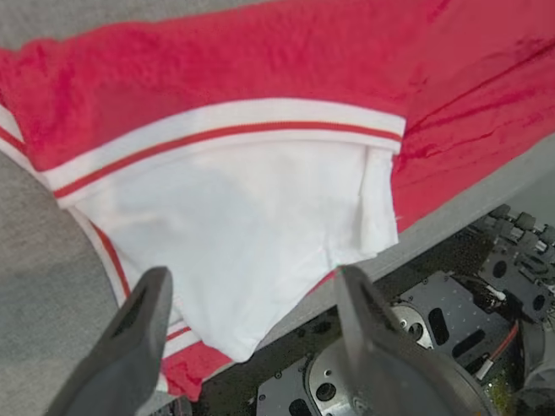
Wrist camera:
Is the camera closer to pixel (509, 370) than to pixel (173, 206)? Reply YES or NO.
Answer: NO
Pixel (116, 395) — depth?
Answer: It's roughly 7.0 centimeters from the lens.
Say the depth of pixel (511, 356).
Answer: Close to 60.8 centimeters.
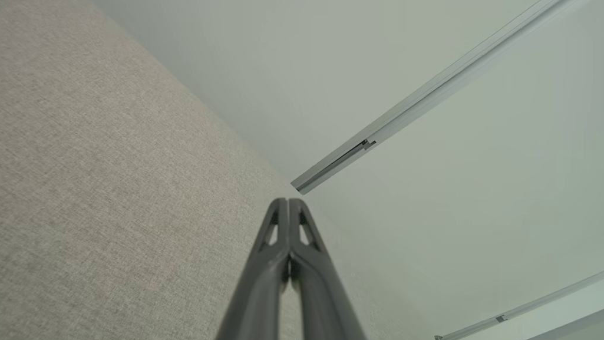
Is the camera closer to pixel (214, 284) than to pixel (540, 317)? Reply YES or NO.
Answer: YES
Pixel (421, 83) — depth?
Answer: It's roughly 67.6 centimeters from the lens.
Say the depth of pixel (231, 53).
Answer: Close to 63.1 centimeters.
